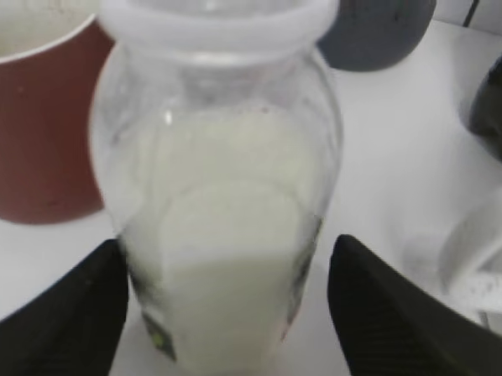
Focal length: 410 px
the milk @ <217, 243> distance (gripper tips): 4 cm
